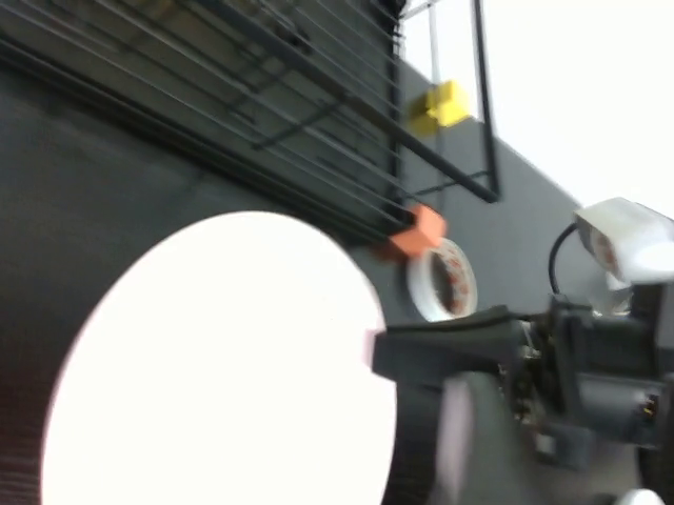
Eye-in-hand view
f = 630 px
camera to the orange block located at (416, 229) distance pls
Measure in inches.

25.3 in

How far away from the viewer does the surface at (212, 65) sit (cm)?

52.6 cm

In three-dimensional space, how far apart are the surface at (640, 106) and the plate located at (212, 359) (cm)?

79.7 cm

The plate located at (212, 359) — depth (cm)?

27.3 cm

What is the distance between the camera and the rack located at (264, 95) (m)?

0.568 m

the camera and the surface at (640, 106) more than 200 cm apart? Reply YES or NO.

NO

